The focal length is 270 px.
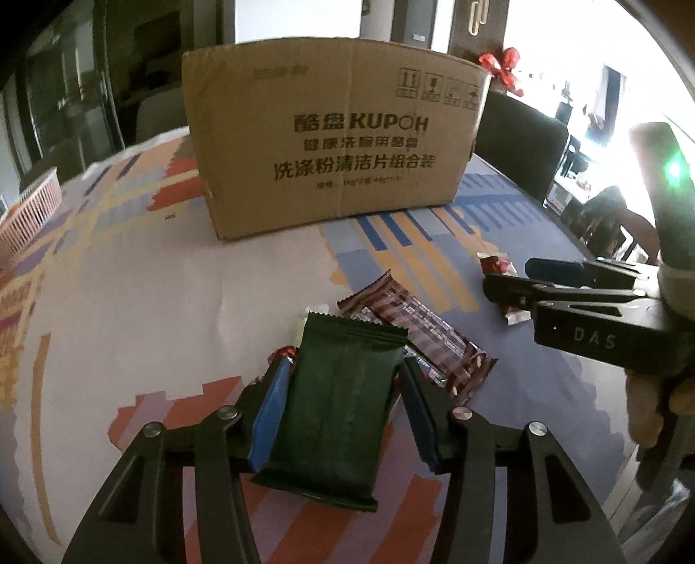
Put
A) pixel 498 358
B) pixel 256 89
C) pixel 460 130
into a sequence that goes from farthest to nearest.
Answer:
pixel 460 130 > pixel 498 358 > pixel 256 89

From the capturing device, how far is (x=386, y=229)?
0.22m

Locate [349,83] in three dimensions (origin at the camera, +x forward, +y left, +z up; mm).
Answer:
(129, -3, 133)

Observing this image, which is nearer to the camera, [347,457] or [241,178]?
[347,457]

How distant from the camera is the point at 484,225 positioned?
0.24m

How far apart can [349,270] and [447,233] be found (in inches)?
4.11

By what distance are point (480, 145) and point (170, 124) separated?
87.1cm

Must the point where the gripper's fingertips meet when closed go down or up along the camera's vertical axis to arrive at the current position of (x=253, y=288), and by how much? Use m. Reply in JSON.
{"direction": "up", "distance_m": 0.039}

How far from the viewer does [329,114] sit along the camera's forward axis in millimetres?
143

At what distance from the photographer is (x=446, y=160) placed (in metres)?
0.20

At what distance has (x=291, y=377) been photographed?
11.5 cm

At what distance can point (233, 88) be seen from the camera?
109 mm

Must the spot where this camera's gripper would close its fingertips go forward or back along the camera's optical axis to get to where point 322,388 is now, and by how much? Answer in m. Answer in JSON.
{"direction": "back", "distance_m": 0.019}

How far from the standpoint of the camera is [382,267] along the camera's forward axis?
0.633 feet

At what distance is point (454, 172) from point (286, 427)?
24.1 centimetres

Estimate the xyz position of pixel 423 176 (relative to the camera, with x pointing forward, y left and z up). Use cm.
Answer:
(21.0, -6.9, 10.4)

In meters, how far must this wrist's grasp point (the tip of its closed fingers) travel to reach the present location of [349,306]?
0.04

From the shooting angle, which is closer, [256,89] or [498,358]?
[256,89]

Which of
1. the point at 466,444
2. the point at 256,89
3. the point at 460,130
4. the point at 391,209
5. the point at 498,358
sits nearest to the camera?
the point at 466,444

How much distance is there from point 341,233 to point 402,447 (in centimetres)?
16.3

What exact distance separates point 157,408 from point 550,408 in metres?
0.24

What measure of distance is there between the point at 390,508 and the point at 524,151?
2.585 feet

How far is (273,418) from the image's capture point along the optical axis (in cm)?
8.5

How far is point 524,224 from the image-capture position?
0.25 m

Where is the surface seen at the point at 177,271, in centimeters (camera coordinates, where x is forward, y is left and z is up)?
(18.0, 13.1, 1.9)

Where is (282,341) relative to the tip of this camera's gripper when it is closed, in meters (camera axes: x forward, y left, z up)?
(0.021, 0.036, 0.008)

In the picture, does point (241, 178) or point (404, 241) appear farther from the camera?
point (404, 241)
